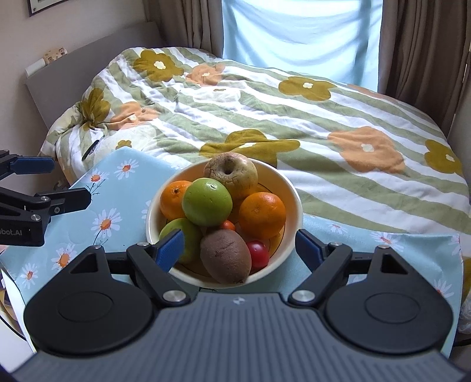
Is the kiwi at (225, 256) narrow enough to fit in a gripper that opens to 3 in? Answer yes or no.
yes
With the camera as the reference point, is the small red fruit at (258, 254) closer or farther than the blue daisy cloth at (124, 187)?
closer
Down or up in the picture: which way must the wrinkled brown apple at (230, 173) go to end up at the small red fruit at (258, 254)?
down
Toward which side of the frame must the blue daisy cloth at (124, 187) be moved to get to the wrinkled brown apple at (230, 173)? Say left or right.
right
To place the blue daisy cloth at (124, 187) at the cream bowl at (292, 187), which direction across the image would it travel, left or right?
right
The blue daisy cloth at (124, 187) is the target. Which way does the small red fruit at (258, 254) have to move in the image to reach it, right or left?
left
